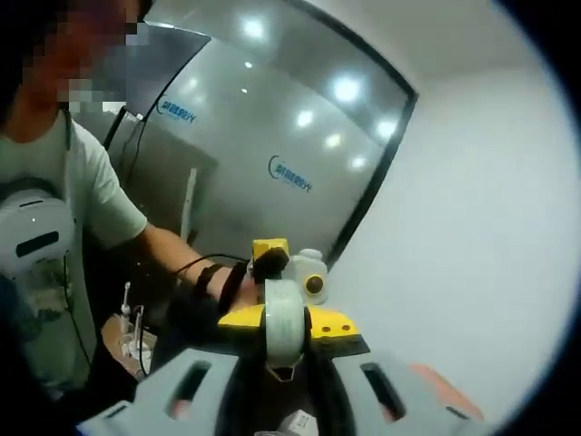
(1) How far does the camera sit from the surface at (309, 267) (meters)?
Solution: 0.233 m from the camera.
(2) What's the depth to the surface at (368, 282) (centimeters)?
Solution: Looks like 75.8 cm.
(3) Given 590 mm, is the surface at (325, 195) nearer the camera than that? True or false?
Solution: False.
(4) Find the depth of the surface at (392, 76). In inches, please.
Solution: That's 34.2 in.
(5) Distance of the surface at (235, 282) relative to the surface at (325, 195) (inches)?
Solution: It comes to 30.6 in.
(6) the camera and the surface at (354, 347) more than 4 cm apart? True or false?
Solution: True.
